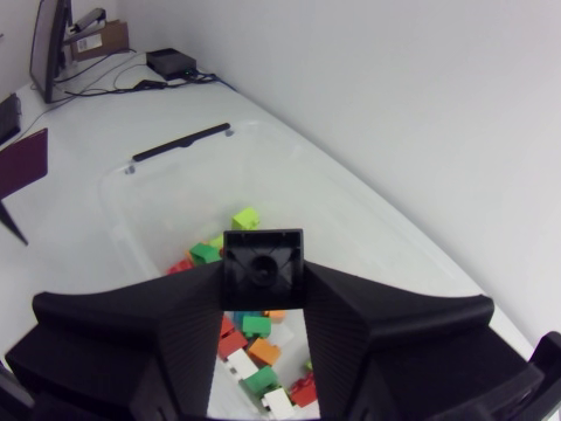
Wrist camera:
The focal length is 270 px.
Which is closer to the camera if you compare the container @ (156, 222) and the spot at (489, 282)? The container @ (156, 222) is nearer the lens.
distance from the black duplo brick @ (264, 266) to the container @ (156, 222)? Roughly 19.7 centimetres.
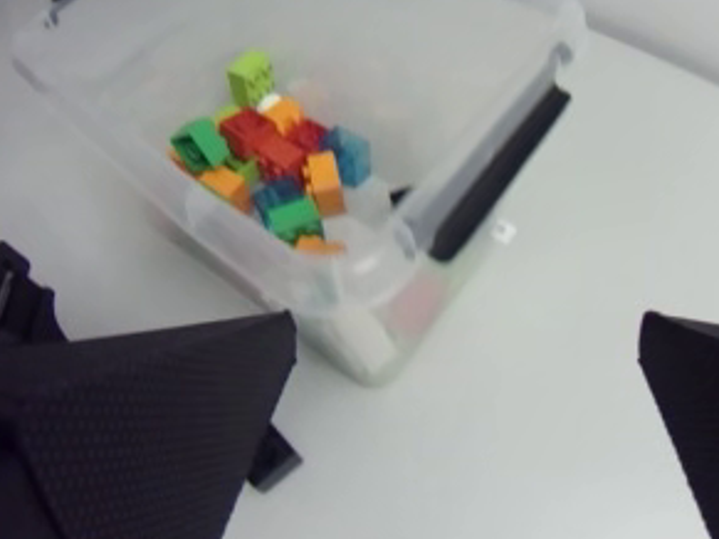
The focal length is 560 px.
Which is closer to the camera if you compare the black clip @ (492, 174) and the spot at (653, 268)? The black clip @ (492, 174) is nearer the lens.
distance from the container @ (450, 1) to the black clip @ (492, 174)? Roughly 12.8 centimetres.
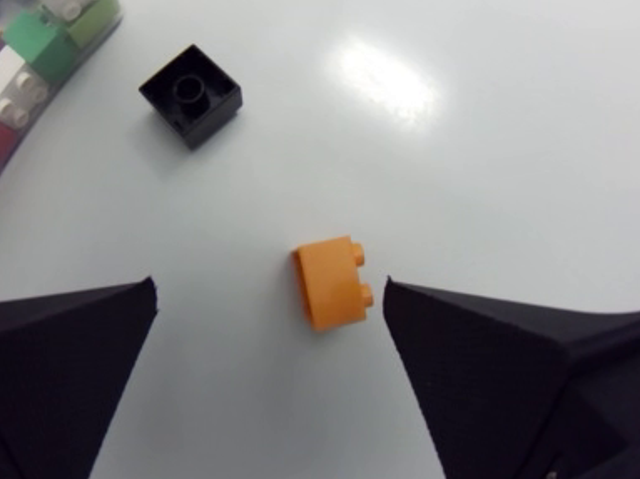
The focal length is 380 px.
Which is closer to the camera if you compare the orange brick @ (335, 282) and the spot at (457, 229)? The orange brick @ (335, 282) is nearer the lens.
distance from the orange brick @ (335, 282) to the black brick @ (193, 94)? Roughly 10.1 centimetres.
